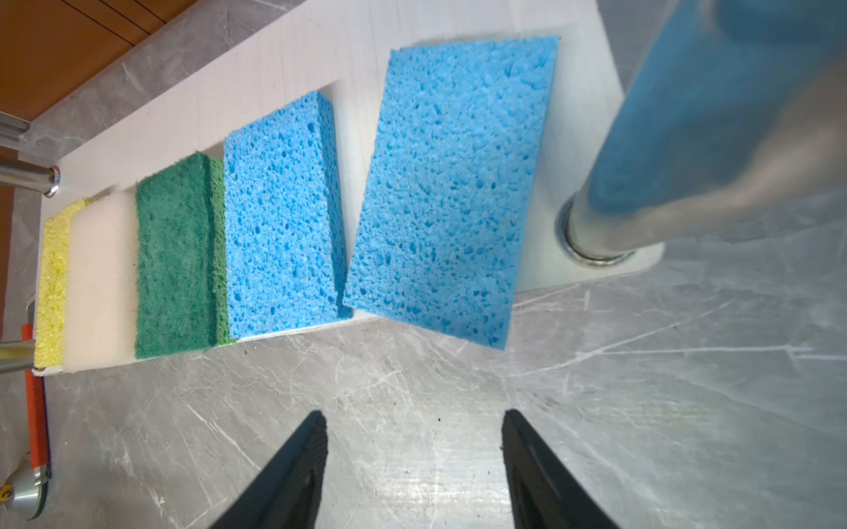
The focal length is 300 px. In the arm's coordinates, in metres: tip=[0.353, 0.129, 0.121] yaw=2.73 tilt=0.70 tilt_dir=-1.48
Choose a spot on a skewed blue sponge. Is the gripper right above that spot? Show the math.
Skewed blue sponge: at (439, 236)
Going straight down, the gripper lands at: (479, 362)
Offset right in the picture ≈ -0.002 m
Offset up in the picture ≈ 0.066 m
Picture right, in the arm's axes = (cos(yaw), sin(yaw)) = (cos(2.73), sin(2.73)) = (-0.916, 0.400)
Picture up, in the arm's axes = (-sin(yaw), cos(yaw)) = (-0.400, -0.916)
Move = offset right · picture right + offset up · picture up = -0.002 · (-0.916, 0.400) + 0.066 · (-0.400, -0.916) = (-0.025, -0.061) m
New position = tip + move = (0.353, 0.129) + (-0.025, -0.061) = (0.328, 0.068) m
Distance to move = √((-0.025)² + (-0.061)²) = 0.066 m
Lined up (within 0.02 m)? 0.066 ≥ 0.02, so no
